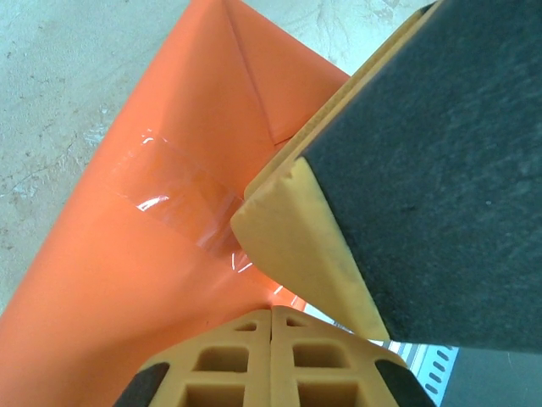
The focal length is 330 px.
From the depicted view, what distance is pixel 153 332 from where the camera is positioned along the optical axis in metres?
0.082

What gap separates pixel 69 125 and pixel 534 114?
241mm

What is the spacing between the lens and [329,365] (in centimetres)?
7.3

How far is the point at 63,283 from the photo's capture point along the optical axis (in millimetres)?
76

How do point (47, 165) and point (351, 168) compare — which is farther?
point (47, 165)

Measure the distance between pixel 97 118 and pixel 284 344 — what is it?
0.210 m

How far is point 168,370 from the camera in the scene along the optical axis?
62mm

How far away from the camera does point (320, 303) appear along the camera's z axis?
0.065m

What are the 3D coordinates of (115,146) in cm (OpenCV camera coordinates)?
(-3.9, -1.4, 8.5)

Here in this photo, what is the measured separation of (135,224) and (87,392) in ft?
0.133

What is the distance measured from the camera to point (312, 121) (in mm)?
86

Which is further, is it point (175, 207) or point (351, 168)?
point (175, 207)

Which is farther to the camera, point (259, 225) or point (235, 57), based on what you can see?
point (235, 57)

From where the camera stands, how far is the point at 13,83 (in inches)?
7.99

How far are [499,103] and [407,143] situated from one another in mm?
11

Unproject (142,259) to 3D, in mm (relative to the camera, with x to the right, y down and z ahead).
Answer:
(-31, 14, 82)

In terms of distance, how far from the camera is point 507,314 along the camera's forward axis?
0.156 ft

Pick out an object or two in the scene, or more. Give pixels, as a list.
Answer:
- clear tape strip [174, 199]
